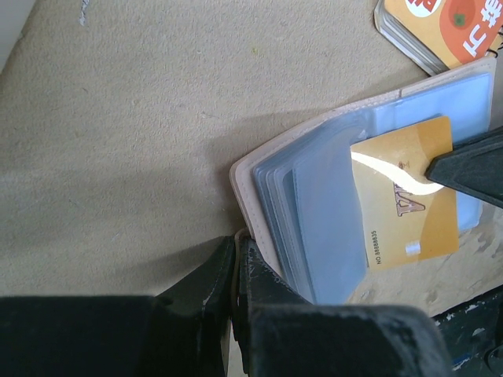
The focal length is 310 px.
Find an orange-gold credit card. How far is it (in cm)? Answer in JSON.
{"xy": [409, 215], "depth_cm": 17.1}
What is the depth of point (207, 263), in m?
0.10
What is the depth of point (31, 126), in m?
0.10
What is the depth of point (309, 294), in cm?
15.7
